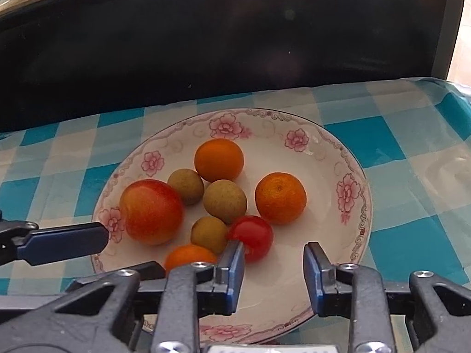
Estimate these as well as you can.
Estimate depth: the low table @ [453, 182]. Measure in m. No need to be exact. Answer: approximately 0.22 m
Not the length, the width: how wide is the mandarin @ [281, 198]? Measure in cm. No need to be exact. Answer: approximately 3 cm
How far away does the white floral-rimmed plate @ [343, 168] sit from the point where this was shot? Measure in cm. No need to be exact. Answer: approximately 21 cm
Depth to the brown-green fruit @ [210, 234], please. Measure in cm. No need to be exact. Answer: approximately 20 cm
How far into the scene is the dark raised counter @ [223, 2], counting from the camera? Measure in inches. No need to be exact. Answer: approximately 10 in
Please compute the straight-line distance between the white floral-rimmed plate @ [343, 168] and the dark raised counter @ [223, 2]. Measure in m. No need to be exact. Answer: approximately 0.17 m
